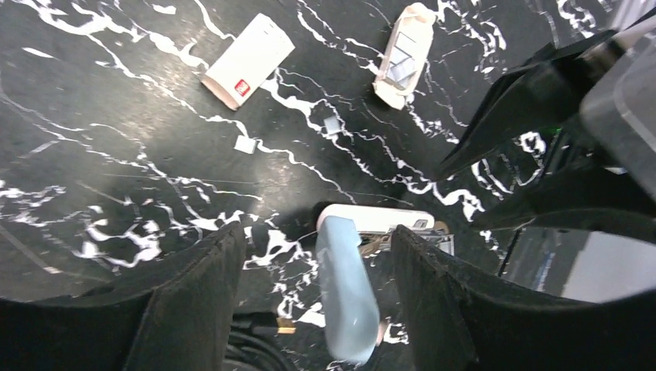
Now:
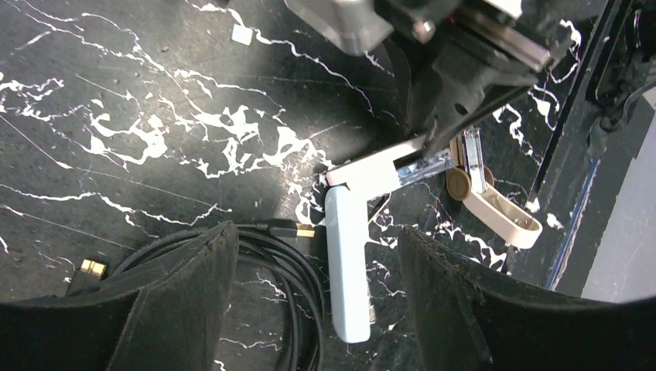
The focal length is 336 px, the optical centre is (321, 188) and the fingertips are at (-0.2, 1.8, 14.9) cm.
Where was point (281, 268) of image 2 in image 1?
[258, 367]
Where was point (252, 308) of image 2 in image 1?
out of view
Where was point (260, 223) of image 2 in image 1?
[243, 321]
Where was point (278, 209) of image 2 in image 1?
[262, 306]
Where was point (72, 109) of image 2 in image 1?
[69, 215]
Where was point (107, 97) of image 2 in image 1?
[106, 202]
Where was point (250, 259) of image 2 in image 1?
[230, 360]
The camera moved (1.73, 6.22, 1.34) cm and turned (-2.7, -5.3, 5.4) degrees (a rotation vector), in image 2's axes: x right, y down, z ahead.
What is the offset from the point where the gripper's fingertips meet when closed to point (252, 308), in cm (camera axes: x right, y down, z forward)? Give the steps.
Same point in image 1: out of view, so can't triangulate
Estimated depth ≈ 23.2 cm
Right of the camera = (x − centre x) × depth / focal length = (252 − 321) × 23.2 / 336 = -4.8 cm
Down from the camera = (y − centre y) × depth / focal length = (308 − 188) × 23.2 / 336 = 8.3 cm
Offset = (right, down, depth) − fingertips = (-4.8, 8.3, 23.2) − (-0.2, 1.8, 14.9) = (-4.6, 6.5, 8.3) cm
If I closed now, would that point be between the fingertips? no
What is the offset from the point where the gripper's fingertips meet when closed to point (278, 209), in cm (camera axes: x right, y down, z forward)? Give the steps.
Same point in image 1: (262, 306)
Lens distortion: small
With the camera's turn undone = (262, 306) rotated by (2.7, 5.3, -5.4) degrees = (305, 291)
Shift in y = 291 − 209 = 82 px
Pixels from centre = 291 − 188 = 103 px
Depth = (focal length × move down − pixels from centre × move ahead) / shift = (336 × 6.22 − 103 × 1.34) / 82 = (2089.92 − 138.02) / 82 = 1951.9 / 82 = 23.8 cm
Right of the camera = (x − centre x) × depth / focal length = (278 − 321) × 23.8 / 336 = -3.0 cm
Down from the camera = (y − centre y) × depth / focal length = (209 − 188) × 23.8 / 336 = 1.5 cm
Offset = (right, down, depth) − fingertips = (-3.0, 1.5, 23.8) − (-0.2, 1.8, 14.9) = (-2.8, -0.3, 8.9) cm
If I closed now, would that point be between the fingertips? no
